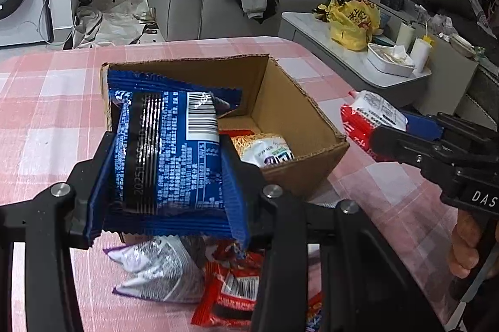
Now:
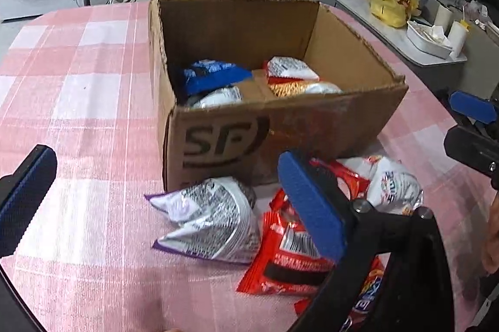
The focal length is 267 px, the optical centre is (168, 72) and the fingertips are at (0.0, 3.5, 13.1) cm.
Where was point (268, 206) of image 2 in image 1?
[212, 256]
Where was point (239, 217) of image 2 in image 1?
[182, 269]
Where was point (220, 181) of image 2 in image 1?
[165, 238]
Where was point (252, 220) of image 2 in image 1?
[195, 271]
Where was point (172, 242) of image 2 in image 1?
[127, 289]
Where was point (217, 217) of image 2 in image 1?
[165, 267]
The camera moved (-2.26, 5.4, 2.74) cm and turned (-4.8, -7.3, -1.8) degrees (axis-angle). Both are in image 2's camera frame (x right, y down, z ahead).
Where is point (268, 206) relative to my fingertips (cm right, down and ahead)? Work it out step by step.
Same point in image 1: (212, 256)
Lens distortion: too large to triangulate
Depth by eye ≈ 24.4 cm
Right of the camera ≈ 10.7 cm
Down from the camera ≈ 14.3 cm
From the fingertips = (right, down, depth) - fingertips = (10.7, 14.3, 24.4) - (0.0, 3.5, 13.1) = (10.7, 10.8, 11.3) cm
Between the fingers? no
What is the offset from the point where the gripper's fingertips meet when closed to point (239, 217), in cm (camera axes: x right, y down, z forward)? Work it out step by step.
Same point in image 1: (182, 269)
Lens distortion: too large to triangulate
Depth by eye ≈ 18.9 cm
Right of the camera ≈ 5.8 cm
Down from the camera ≈ 11.8 cm
From the fingertips = (right, down, depth) - fingertips = (5.8, 11.8, 18.9) - (0.0, 3.5, 13.1) = (5.8, 8.3, 5.8) cm
Between the fingers? no
